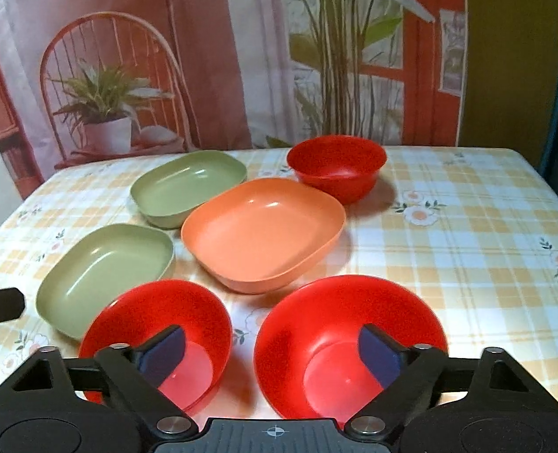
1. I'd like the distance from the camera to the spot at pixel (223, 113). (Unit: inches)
It's 24.1 inches away.
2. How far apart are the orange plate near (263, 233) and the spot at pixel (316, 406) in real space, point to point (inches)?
Around 7.7 inches, point to point.
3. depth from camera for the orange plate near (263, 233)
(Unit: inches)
Roughly 13.9 inches.
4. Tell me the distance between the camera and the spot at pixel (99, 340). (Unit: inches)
It's roughly 8.5 inches from the lens.
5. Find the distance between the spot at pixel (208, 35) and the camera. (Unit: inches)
That's 20.1 inches.
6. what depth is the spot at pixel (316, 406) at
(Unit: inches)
Close to 7.8 inches.
